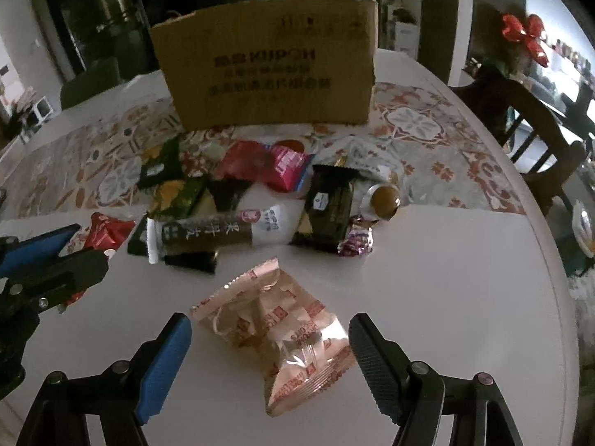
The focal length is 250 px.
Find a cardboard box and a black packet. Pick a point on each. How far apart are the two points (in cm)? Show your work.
Cardboard box: pixel (294, 58), depth: about 19.9 cm
Black packet: pixel (324, 221), depth: about 17.7 cm
Difference across the image: about 16.7 cm
Depth difference = 19.9 - 17.7 = 2.2 cm
Straight-line distance = sqrt(difference across the image^2 + depth difference^2) = sqrt(16.7^2 + 2.2^2) = 16.8 cm
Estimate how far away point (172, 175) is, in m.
0.237
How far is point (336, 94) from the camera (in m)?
0.227
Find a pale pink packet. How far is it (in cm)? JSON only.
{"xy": [262, 312], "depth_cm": 12.2}
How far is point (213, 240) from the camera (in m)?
0.170
